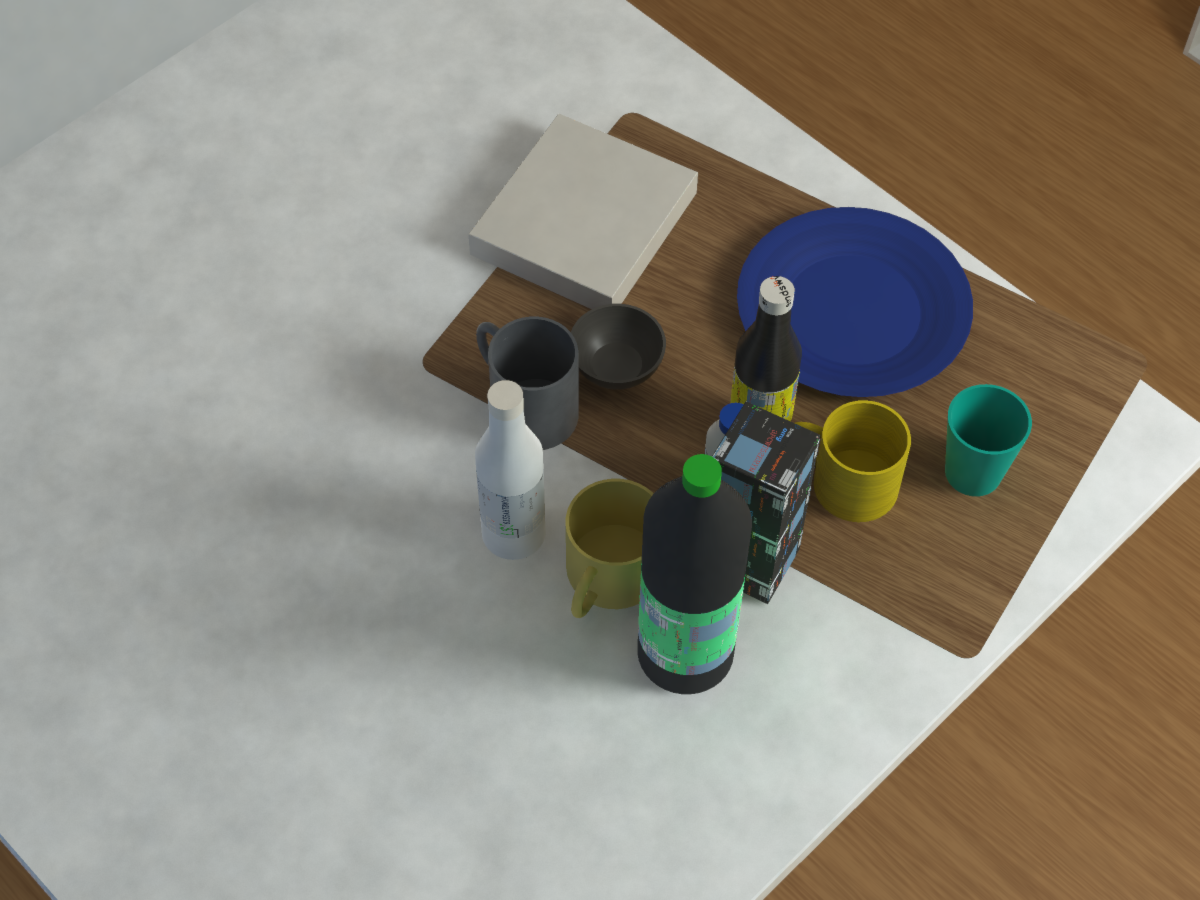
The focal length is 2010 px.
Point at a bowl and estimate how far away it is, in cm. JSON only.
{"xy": [618, 345], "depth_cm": 199.6}
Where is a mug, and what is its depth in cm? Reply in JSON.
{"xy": [863, 449], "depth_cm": 192.9}
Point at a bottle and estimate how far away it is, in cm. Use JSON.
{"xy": [510, 477], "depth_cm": 175.1}
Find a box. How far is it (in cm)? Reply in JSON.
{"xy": [770, 489], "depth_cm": 168.6}
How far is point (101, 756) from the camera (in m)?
1.763
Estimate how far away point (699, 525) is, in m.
1.582
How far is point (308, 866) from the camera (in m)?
1.711
